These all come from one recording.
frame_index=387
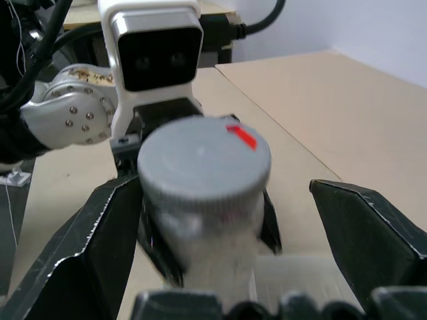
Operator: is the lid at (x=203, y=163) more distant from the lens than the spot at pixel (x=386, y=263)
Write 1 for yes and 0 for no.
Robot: 1
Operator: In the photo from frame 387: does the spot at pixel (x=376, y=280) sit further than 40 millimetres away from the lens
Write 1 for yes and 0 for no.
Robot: 1
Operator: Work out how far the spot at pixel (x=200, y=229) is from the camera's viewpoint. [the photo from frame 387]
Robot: 86 millimetres.
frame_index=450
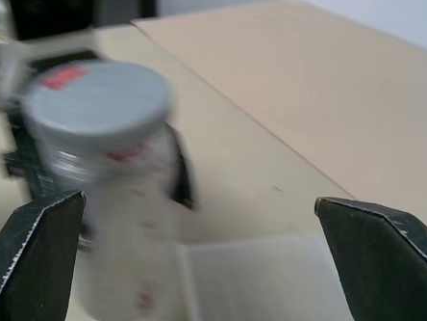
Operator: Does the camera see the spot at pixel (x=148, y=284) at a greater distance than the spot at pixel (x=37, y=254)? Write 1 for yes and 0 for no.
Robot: 1
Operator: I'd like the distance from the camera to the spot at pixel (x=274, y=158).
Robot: 427 millimetres.
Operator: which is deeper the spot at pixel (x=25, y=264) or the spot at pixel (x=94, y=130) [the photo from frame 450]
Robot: The spot at pixel (x=94, y=130).
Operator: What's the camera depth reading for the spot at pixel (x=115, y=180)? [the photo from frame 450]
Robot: 124 millimetres.
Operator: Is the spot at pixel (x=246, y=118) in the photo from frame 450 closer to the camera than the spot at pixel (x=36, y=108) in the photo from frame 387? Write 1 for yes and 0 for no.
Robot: 0
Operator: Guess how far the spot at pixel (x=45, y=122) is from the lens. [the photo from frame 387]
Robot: 205 millimetres.
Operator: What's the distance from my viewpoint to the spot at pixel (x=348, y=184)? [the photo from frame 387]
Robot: 87 millimetres.
